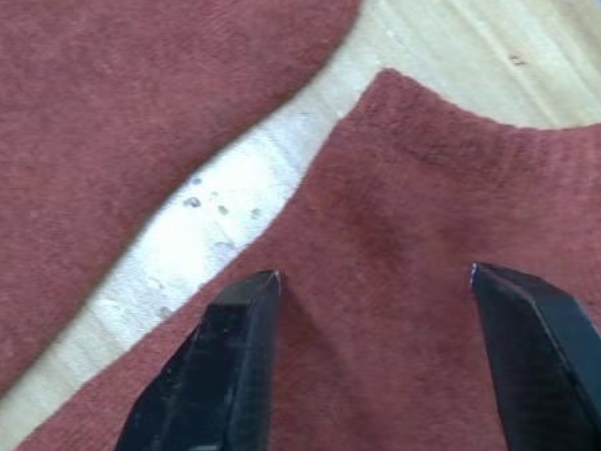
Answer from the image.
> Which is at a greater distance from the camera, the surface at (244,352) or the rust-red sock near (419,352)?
The rust-red sock near (419,352).
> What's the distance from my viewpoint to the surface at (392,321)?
11.4 cm.
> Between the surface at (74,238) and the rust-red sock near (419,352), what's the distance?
8.1 cm.
